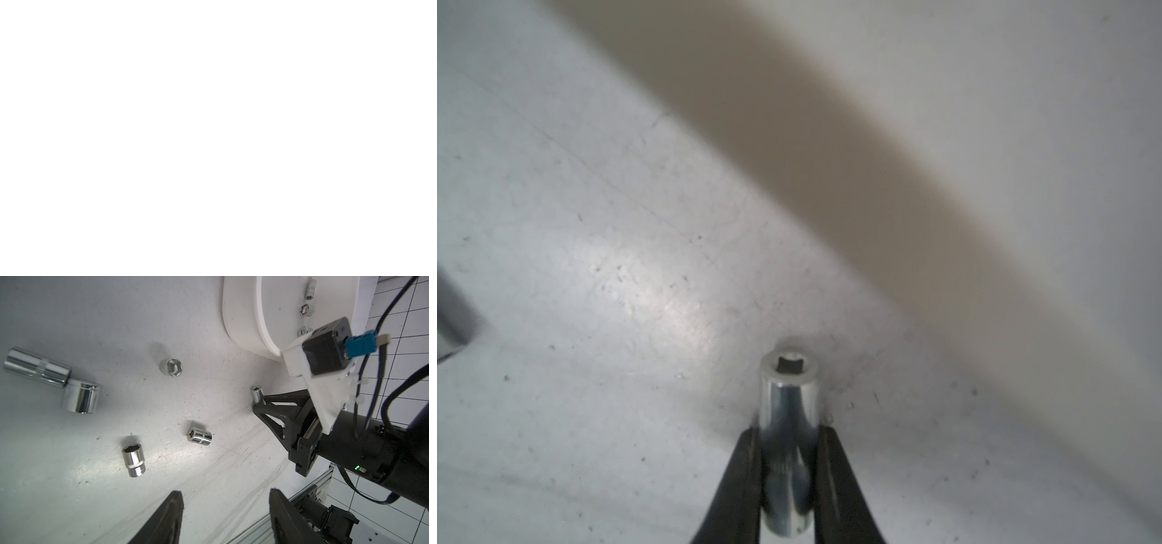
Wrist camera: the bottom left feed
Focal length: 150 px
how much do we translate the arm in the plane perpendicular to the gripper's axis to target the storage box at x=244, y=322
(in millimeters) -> right 23 / up 92
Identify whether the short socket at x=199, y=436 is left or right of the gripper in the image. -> left
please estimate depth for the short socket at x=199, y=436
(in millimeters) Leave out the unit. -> 173
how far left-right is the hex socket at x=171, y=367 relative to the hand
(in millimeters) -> left 43
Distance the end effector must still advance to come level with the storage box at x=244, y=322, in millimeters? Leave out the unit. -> 101
